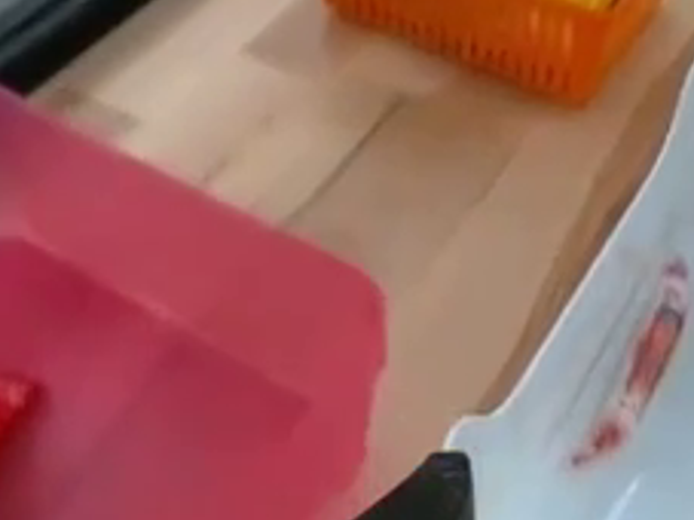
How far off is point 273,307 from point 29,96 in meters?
0.18

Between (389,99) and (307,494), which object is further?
(389,99)

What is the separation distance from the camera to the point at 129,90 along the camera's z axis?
43.0 cm

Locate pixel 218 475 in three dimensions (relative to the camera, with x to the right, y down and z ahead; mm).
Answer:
(-38, 66, 310)

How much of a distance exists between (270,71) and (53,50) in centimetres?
8.7

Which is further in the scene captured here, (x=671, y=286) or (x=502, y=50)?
(x=502, y=50)

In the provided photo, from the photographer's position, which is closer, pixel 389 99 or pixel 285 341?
pixel 285 341

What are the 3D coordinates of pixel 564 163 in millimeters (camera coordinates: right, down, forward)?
(86, -38, 386)

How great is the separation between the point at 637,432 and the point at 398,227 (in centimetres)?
12.0

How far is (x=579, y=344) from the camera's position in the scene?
28.3cm

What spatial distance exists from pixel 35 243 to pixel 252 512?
135 mm

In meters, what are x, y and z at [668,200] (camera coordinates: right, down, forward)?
(0.107, -0.020, 0.319)

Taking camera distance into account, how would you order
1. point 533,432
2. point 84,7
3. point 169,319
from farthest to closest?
point 84,7, point 169,319, point 533,432

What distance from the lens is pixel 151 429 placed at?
0.32 metres

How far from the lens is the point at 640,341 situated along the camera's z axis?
12.26 inches

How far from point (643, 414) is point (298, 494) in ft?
0.36

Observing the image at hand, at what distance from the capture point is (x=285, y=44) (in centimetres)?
44.2

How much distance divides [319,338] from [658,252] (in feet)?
0.40

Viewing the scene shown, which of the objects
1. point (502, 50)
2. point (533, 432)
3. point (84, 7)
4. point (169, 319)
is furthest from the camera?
point (84, 7)

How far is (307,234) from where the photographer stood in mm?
371

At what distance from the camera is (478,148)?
39.4 cm

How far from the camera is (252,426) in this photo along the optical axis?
12.61 inches

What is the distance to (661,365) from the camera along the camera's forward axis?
1.012 ft
